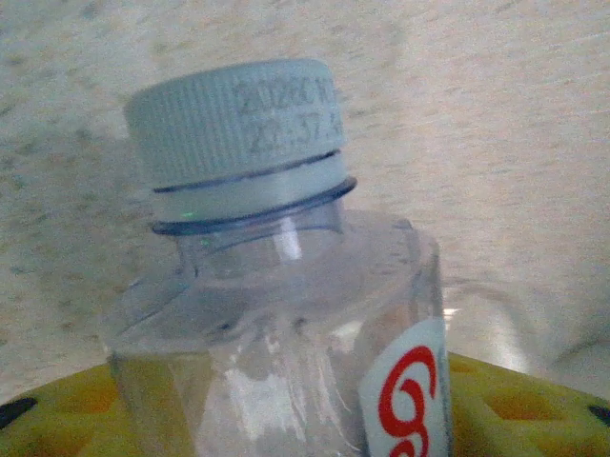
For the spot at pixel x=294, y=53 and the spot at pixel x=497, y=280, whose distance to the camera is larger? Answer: spot at pixel x=497, y=280
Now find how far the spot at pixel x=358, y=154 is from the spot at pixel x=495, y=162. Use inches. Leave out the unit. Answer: 3.7
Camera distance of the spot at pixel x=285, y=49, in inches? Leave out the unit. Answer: 4.8
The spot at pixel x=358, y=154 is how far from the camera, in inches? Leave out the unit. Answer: 5.7
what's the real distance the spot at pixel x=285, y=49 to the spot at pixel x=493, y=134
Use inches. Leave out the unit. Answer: 4.9
